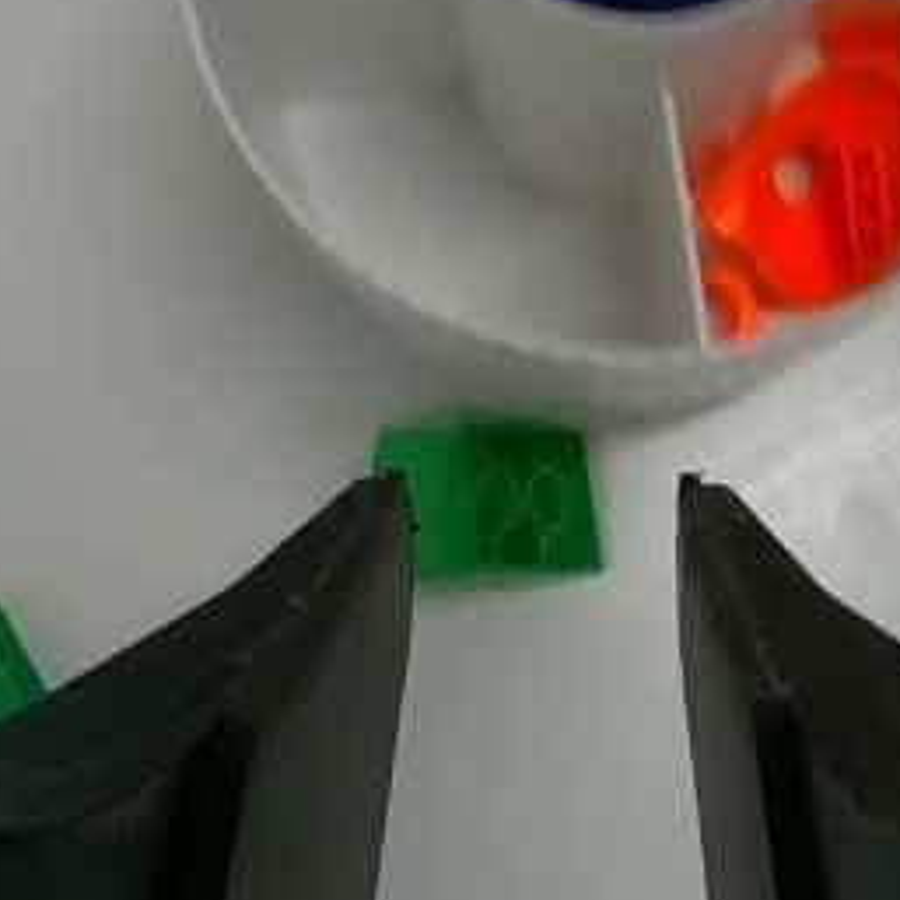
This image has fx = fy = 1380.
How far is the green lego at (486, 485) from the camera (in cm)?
26.4
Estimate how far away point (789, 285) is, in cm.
26.4
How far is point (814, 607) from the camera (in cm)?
10.4
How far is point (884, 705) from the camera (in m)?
0.084
